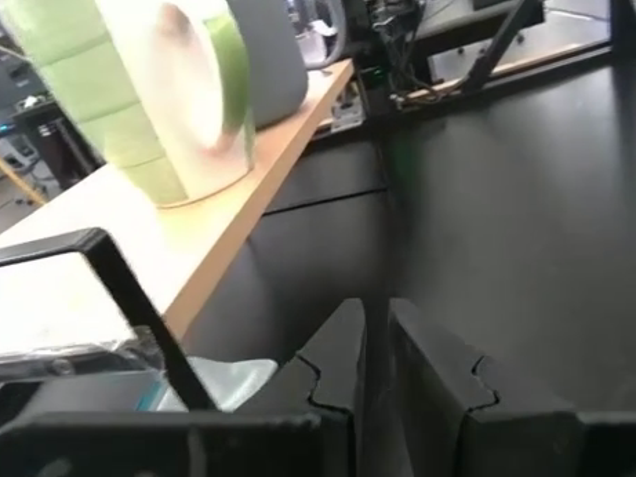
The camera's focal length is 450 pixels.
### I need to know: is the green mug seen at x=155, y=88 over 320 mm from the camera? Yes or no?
no

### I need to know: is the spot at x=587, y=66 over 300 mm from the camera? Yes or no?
yes

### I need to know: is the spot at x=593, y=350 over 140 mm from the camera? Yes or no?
yes

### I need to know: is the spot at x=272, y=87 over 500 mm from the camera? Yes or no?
no

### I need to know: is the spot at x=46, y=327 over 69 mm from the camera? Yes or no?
yes

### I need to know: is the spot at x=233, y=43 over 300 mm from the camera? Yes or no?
no

